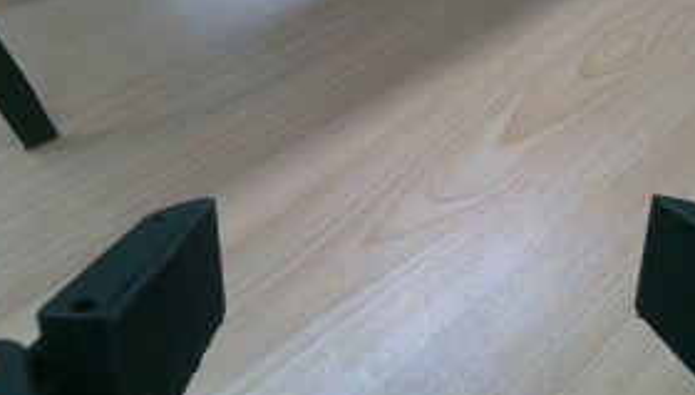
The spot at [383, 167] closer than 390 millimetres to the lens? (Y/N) Y
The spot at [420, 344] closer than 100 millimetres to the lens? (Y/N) N
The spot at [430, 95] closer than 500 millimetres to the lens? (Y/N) Y
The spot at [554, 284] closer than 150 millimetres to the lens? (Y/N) N
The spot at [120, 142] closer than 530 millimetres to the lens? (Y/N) Y
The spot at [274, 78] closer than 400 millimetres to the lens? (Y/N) Y
